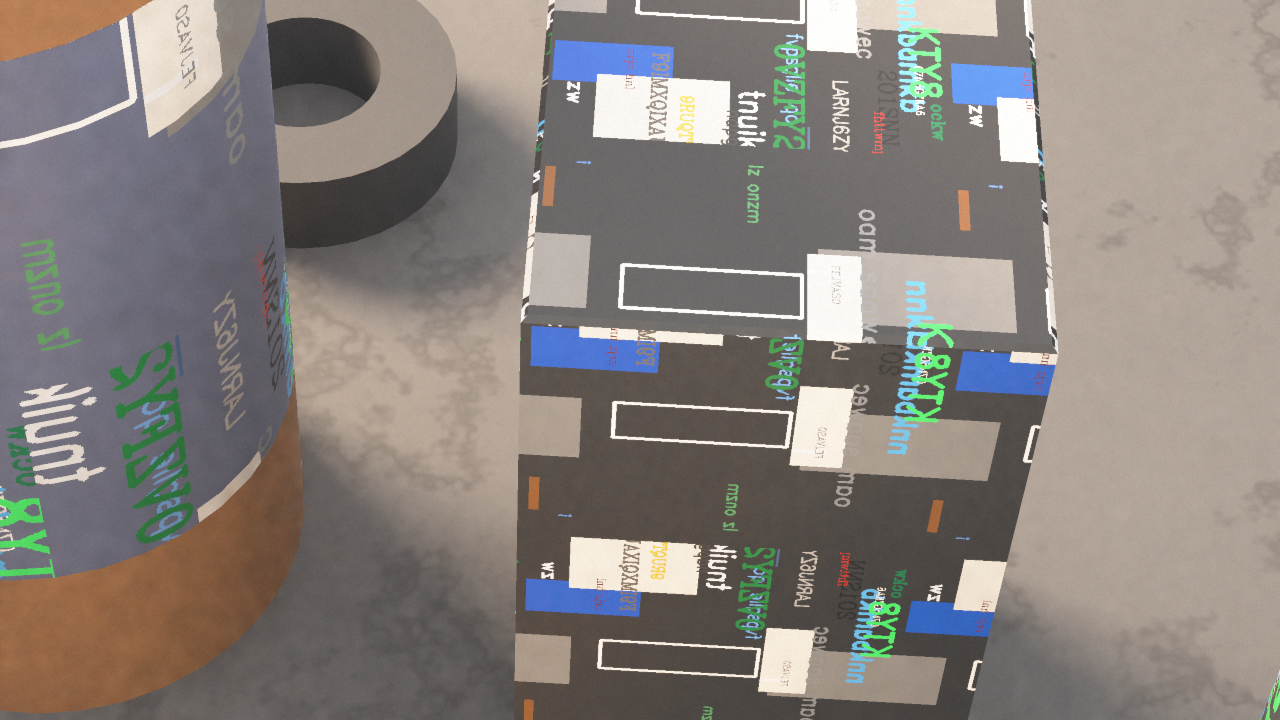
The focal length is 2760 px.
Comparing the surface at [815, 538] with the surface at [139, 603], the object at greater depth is the surface at [139, 603].
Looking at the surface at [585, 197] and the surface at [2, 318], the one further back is the surface at [2, 318].
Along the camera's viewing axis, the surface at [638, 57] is 35.9cm out.
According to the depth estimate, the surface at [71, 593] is 45.6cm from the camera.
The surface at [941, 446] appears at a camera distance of 34.5cm.
